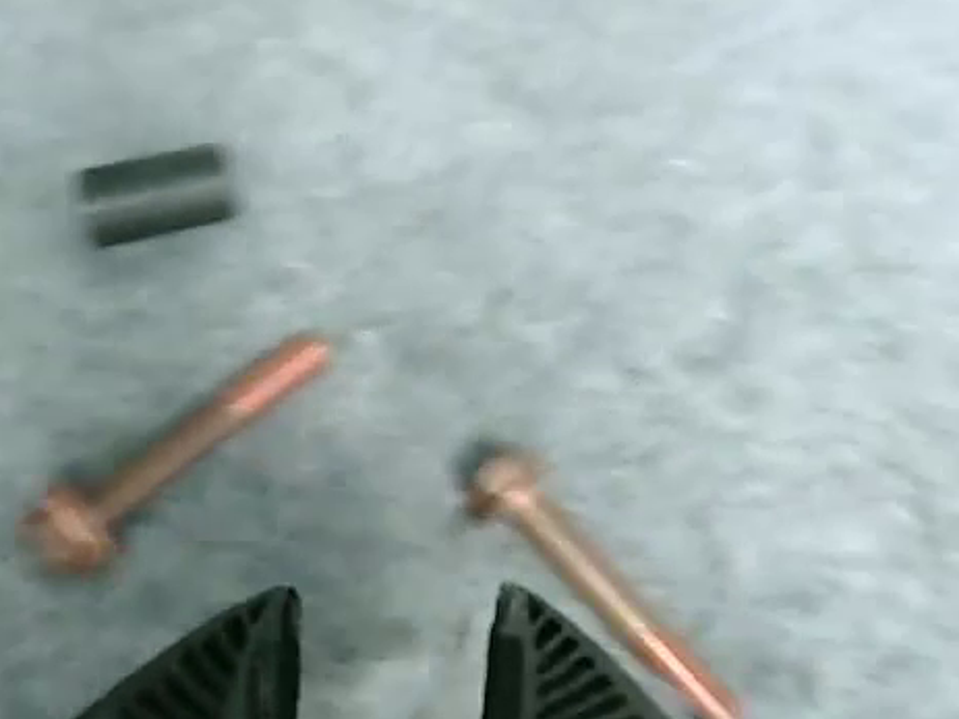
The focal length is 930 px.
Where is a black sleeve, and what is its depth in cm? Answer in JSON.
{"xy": [158, 193], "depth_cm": 20.5}
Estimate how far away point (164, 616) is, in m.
0.177
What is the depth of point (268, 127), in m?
0.234
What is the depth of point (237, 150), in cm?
22.9
